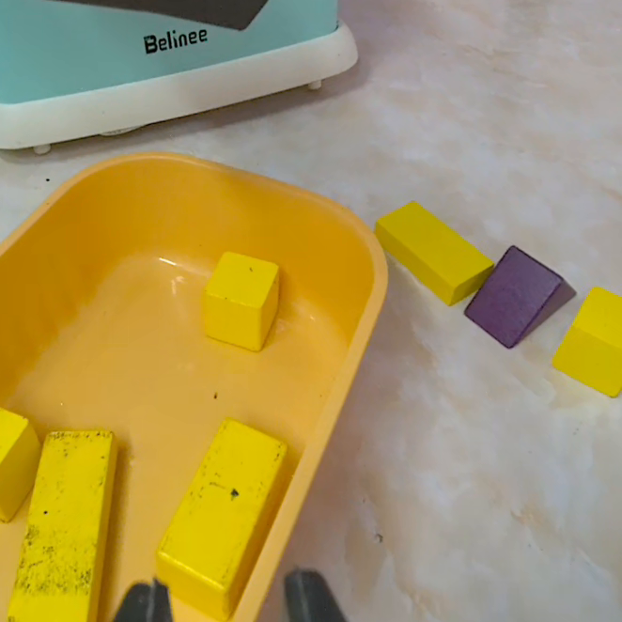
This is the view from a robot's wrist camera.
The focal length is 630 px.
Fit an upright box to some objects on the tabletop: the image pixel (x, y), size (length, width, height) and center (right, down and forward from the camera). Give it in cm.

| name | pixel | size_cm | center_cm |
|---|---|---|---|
| purple block | [520, 292] | [5.5, 3.0, 2.7] | [11.0, -1.2, 33.9] |

